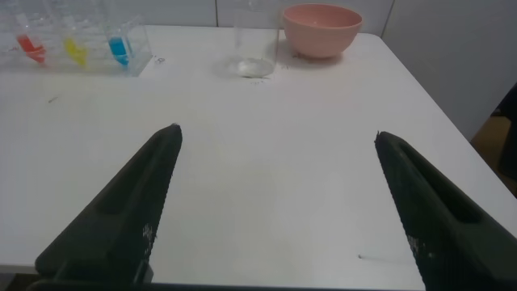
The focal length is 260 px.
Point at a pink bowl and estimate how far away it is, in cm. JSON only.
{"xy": [317, 29], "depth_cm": 43.1}
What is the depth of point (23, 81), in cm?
43.1
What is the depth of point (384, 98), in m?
0.413
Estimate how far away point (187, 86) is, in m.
0.424
